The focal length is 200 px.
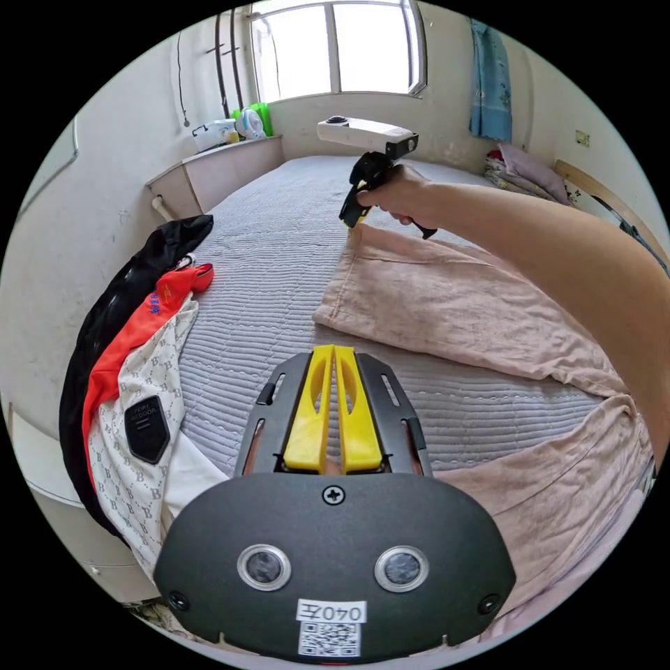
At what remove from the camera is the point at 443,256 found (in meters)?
0.323

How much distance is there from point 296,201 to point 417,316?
1.834 ft

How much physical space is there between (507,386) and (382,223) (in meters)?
0.410

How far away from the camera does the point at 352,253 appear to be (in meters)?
0.329

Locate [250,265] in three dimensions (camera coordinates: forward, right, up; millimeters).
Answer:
(340, -169, 147)

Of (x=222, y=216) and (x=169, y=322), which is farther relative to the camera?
(x=222, y=216)

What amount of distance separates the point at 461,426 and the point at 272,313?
0.270 meters

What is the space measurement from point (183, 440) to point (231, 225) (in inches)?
22.04

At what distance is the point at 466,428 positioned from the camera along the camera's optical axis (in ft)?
0.530

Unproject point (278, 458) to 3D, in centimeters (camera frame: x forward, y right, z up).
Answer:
(6.1, -2.1, -4.1)

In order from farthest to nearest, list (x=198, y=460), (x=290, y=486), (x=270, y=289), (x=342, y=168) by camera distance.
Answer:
(x=342, y=168), (x=270, y=289), (x=198, y=460), (x=290, y=486)

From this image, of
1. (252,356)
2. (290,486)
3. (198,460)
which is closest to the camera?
(290,486)

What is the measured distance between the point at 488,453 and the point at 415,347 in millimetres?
142

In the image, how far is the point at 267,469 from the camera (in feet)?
0.185

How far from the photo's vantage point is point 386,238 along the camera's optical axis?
330mm

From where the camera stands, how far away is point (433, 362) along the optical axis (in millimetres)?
208

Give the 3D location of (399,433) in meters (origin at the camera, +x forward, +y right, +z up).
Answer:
(0.070, 0.024, -0.035)

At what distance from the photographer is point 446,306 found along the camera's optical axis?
25.5cm

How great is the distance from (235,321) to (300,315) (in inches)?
3.89

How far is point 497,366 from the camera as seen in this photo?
196 millimetres

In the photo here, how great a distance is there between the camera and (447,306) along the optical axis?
0.835 ft

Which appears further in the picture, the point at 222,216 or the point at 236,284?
the point at 222,216

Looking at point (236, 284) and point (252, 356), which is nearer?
point (252, 356)
